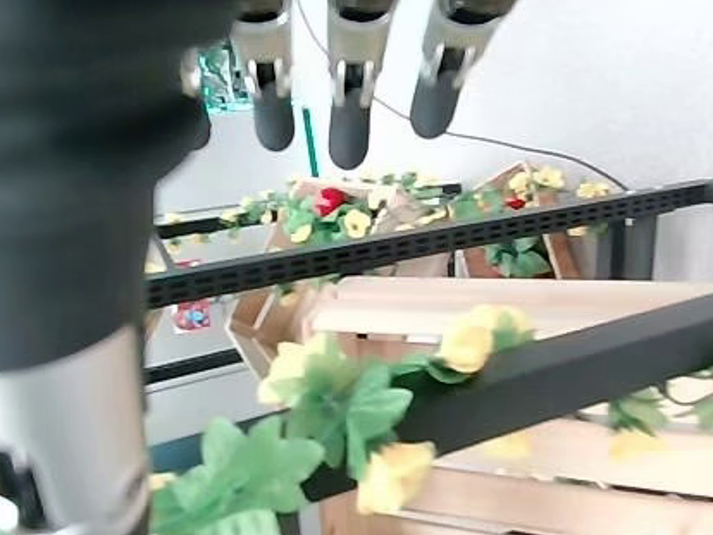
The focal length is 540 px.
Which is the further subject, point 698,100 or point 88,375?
point 698,100

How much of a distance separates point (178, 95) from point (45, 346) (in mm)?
32

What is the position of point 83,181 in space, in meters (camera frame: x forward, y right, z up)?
(0.052, -0.027, 0.009)

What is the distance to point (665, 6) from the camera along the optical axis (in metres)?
0.946

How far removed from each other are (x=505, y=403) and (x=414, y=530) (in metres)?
0.353

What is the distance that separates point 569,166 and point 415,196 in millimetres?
438

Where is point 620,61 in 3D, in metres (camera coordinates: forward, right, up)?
(1.032, 0.455, 0.361)

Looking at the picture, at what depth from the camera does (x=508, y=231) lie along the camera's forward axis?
0.744 metres

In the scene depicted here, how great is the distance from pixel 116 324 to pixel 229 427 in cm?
11.0

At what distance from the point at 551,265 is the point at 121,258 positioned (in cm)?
123.9

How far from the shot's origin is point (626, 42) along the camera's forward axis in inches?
40.07

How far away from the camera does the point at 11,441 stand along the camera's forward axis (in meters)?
0.063

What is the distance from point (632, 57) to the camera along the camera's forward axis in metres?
1.014

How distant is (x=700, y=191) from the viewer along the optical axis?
2.984 feet

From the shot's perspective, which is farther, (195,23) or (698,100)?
(698,100)

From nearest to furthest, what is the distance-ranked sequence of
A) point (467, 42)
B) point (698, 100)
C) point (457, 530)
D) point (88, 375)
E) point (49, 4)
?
1. point (49, 4)
2. point (88, 375)
3. point (467, 42)
4. point (457, 530)
5. point (698, 100)

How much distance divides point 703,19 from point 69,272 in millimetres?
1072

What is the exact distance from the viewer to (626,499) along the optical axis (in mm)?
486

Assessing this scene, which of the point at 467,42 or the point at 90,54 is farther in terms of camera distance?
the point at 467,42

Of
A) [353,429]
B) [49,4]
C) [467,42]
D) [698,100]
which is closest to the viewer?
[49,4]

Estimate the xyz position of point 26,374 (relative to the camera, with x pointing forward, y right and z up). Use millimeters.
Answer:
(59, -38, -13)

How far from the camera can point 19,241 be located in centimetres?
5.1

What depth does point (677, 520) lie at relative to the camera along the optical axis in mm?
479
